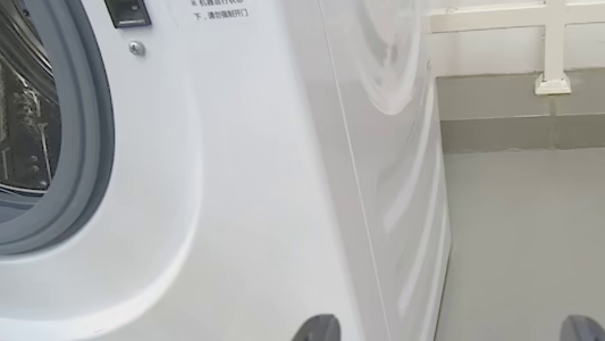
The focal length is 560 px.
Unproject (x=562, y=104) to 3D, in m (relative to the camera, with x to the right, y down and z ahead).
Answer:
(0.481, -0.130, 1.010)

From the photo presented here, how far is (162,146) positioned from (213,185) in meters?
0.042

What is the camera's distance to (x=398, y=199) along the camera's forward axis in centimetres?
48.8

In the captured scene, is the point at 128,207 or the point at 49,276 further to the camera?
the point at 49,276

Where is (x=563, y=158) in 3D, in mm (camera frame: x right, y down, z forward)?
(469, -27, 973)

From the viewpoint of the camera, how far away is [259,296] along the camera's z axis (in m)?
0.392

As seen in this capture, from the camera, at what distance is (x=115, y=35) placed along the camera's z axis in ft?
1.133

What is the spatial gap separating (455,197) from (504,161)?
152mm

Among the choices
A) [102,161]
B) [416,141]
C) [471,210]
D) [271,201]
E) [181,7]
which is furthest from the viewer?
[471,210]

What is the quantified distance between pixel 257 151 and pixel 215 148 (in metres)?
0.025

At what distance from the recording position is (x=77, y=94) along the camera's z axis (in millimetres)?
371

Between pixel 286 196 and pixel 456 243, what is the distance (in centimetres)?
53.9

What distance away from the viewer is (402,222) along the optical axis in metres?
0.494

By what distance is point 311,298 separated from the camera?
0.378 metres

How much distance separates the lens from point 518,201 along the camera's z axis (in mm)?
881

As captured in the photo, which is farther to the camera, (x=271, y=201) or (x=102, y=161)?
(x=102, y=161)

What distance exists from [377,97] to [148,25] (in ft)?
0.546

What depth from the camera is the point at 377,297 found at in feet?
1.360

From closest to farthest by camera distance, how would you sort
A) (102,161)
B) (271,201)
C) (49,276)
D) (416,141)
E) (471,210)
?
(271,201) < (102,161) < (49,276) < (416,141) < (471,210)

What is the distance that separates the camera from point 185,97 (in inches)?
13.63

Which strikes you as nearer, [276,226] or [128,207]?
[276,226]

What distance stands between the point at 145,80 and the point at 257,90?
75 millimetres

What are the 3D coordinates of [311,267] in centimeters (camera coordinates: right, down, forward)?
(0.5, 6.2, 36.4)
